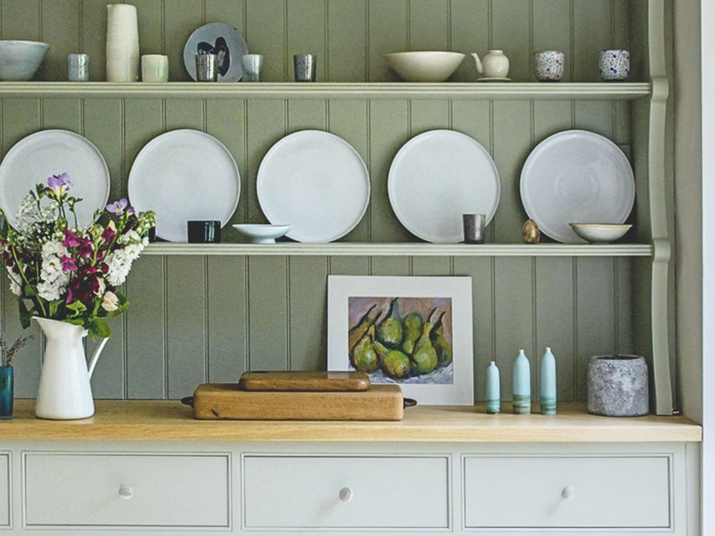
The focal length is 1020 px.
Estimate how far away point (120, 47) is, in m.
2.826
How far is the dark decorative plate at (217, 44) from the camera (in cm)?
293.6
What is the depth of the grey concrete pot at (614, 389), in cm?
267.8
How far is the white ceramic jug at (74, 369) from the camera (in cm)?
264.6
